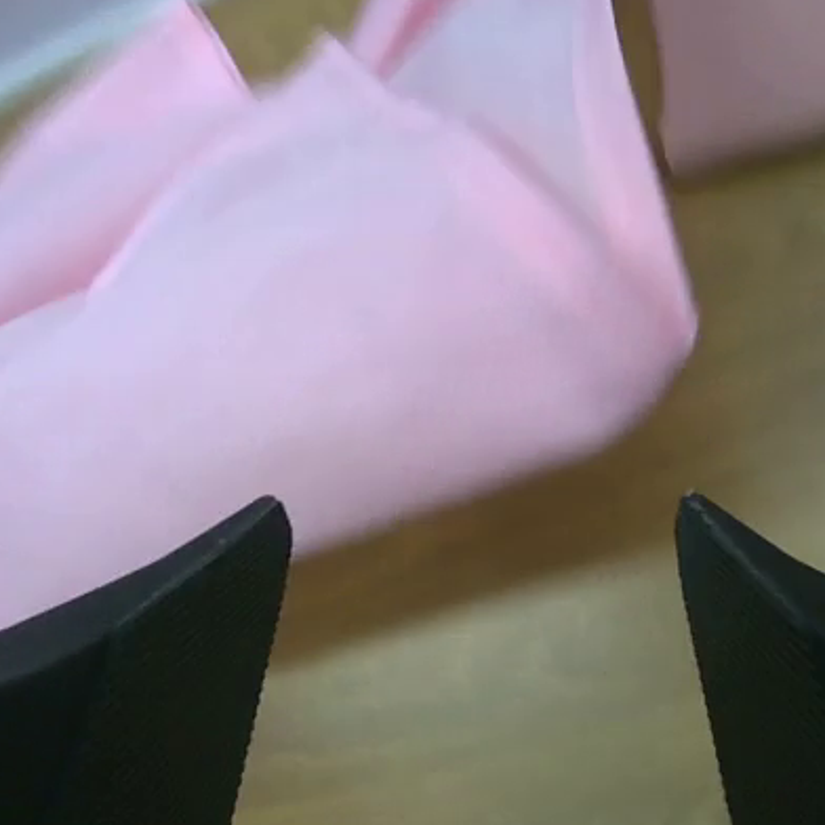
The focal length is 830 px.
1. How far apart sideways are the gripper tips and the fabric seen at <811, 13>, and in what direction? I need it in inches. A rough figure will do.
right by 5 inches
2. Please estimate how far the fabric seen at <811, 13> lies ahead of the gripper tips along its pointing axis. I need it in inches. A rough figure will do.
11 inches
